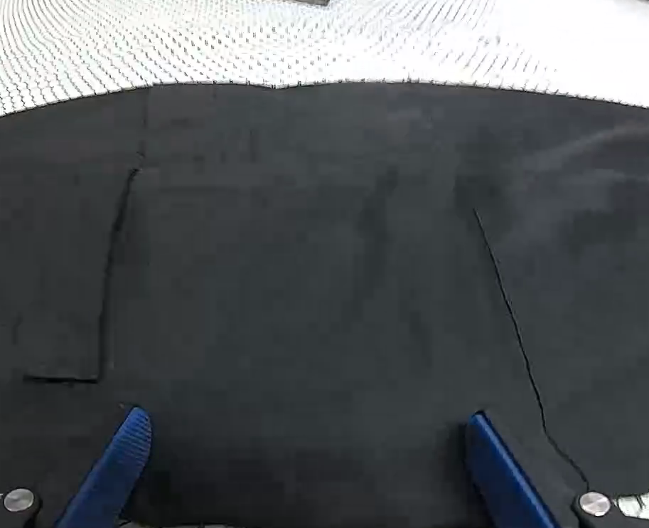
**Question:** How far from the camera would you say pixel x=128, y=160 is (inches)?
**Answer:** approx. 8in

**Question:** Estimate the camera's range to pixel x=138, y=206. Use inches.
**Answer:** approx. 7in

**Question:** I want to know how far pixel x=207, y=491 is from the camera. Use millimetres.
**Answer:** approx. 113mm

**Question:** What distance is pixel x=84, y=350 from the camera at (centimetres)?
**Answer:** approx. 14cm

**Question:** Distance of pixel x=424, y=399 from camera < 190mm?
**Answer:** yes

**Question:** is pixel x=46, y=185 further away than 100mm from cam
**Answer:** yes

